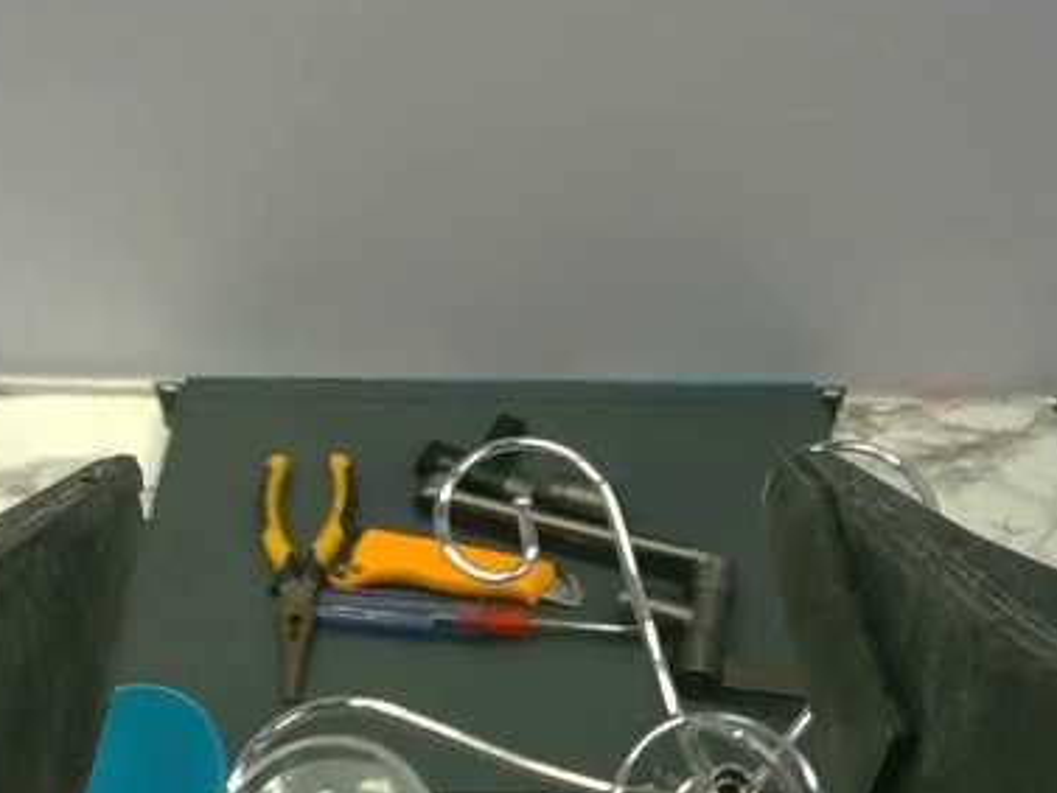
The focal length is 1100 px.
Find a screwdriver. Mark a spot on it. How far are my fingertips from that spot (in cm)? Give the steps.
Where the fingertips would meet: at (461, 480), depth ≈ 14.9 cm
Screwdriver: at (357, 609), depth ≈ 62.3 cm
Ahead = object depth - fingertip depth = 62.3 - 14.9 = 47.4 cm
Right of the fingertips ≈ -7.8 cm
Down from the fingertips ≈ 13.6 cm
Straight-line distance = sqrt(ahead^2 + right^2 + down^2) = sqrt(47.4^2 + (-7.8)^2 + 13.6^2) = 49.9 cm
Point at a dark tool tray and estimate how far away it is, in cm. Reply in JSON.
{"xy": [685, 452], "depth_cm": 72.5}
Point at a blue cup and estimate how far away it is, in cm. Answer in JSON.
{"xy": [164, 763], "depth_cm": 50.2}
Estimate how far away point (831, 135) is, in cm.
66.5
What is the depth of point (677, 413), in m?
0.749
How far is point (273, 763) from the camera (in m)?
0.269
